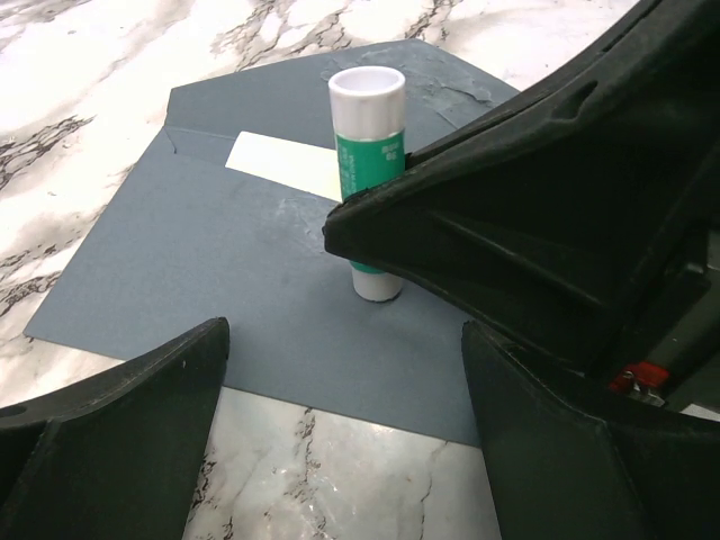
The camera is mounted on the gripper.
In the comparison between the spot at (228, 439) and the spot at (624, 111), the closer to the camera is the spot at (624, 111).
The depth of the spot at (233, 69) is 23.2 cm.
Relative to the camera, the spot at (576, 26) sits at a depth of 25.2 cm.
